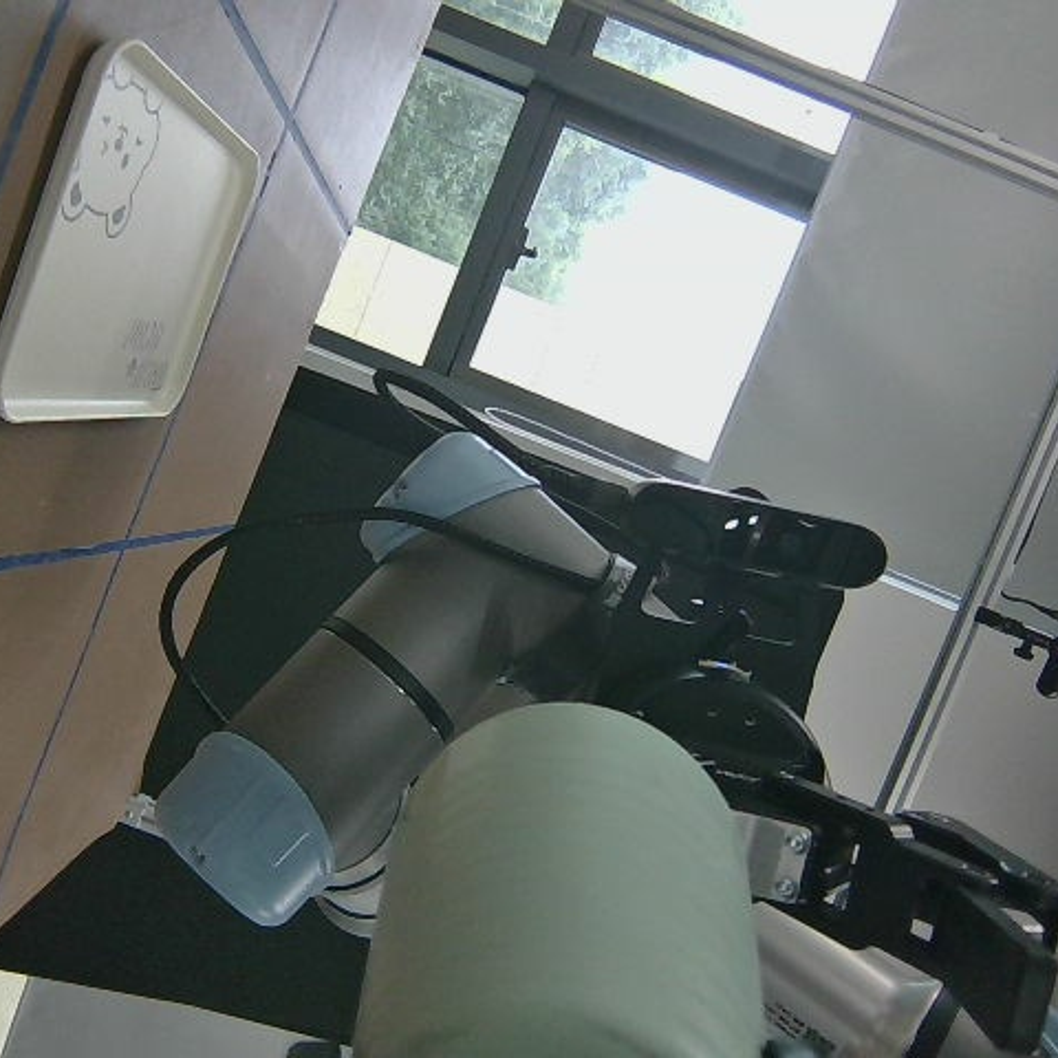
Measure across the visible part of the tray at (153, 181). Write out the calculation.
Actual size ≈ 22.2 cm
Opposite edges: (73, 416), (186, 87)
Size in the image = √((186 − 73)² + (416 − 87)²) = 348 px
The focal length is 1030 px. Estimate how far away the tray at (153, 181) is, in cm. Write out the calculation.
Distance = focal length × actual size ÷ size in the image = 1030 × 22.2 ÷ 348 = 65.7 cm
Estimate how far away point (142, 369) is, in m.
0.775
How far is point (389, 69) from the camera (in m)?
1.161
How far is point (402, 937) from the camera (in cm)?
15.4
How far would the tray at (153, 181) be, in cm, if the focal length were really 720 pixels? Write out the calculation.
Distance = focal length × actual size ÷ size in the image = 720 × 22.2 ÷ 348 = 45.9 cm
